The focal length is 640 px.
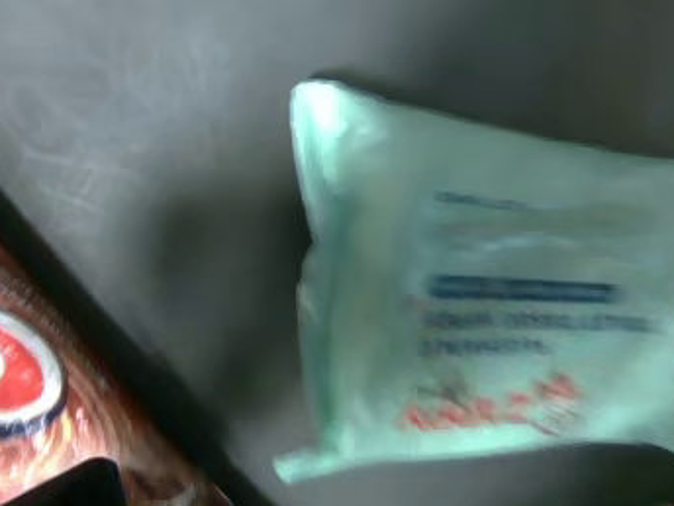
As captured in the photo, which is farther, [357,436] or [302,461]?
[302,461]

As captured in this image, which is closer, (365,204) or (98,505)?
(98,505)

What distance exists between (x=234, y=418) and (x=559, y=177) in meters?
0.09

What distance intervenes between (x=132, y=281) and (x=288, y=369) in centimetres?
4.0

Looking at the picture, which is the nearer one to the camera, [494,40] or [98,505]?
[98,505]

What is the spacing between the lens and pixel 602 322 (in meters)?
0.14

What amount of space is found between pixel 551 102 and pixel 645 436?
88 millimetres

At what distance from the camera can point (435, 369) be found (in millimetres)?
134

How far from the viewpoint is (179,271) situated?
0.460 ft

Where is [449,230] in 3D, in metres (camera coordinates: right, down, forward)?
(0.024, -0.005, 0.133)

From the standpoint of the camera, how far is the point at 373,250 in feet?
0.43

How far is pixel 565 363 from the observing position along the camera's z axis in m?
0.14

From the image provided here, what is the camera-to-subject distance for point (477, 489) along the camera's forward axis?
169 millimetres

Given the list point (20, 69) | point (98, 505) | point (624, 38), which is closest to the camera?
point (98, 505)

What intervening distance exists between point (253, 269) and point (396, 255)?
0.03 m

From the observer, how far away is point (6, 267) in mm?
125

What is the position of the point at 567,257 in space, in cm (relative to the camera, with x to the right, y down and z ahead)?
(5.2, 0.1, 13.8)

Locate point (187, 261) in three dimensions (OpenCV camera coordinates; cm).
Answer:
(-3.1, 0.2, 14.0)

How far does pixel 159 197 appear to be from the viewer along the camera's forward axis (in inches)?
5.33

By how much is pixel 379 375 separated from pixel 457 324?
0.02 metres

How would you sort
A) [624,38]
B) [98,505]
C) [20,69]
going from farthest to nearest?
[624,38] → [20,69] → [98,505]

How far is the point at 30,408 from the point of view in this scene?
0.411 feet
